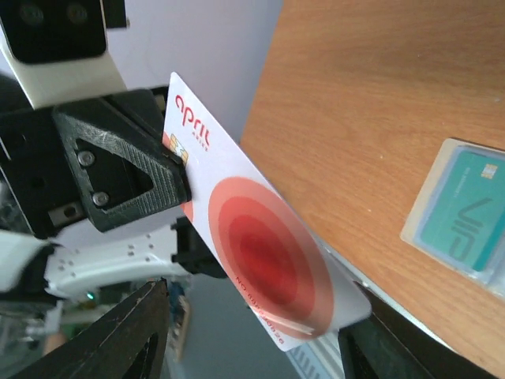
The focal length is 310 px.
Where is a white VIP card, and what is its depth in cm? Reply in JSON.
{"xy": [293, 286], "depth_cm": 8.6}
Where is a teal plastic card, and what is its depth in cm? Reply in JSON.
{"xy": [463, 227], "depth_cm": 25.2}
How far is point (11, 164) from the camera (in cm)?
14.2
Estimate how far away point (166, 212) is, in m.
0.682
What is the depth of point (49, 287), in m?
0.425
